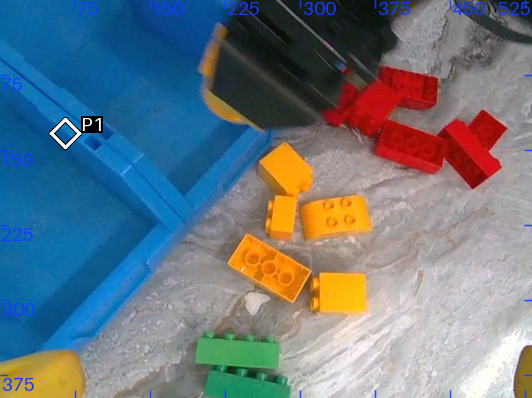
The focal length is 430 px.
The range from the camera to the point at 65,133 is 11 in.
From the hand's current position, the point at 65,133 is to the left.
